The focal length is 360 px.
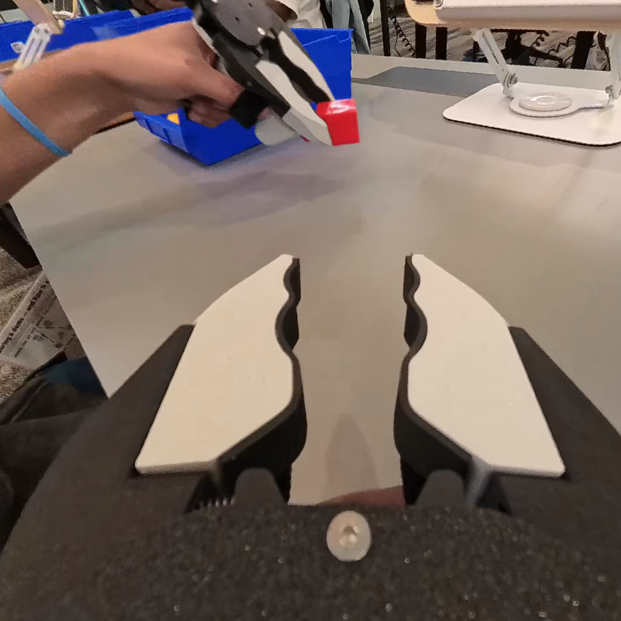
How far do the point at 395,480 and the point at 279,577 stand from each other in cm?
14.3

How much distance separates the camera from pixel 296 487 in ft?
0.609

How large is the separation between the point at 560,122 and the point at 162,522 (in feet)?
1.731

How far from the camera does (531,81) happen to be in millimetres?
507

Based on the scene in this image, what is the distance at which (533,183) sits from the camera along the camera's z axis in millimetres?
317

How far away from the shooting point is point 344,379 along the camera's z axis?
22.0cm

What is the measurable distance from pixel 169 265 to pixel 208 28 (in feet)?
0.640

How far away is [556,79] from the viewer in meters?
0.492

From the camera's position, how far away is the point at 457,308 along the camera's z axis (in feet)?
0.309

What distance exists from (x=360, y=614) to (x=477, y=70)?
77.3 centimetres

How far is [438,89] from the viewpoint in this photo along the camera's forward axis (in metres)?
0.552

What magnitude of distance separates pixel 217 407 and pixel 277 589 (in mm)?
35

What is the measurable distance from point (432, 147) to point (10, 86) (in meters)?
0.405

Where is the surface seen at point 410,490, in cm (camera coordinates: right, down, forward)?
(4.9, 8.3, 17.0)

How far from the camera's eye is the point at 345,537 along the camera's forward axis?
0.178 feet

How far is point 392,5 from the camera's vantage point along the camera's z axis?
11.808 ft

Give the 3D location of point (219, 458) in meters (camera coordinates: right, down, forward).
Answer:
(-0.015, 0.025, 0.067)

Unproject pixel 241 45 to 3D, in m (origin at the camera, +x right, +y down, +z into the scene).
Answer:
(-0.051, -0.211, 0.279)
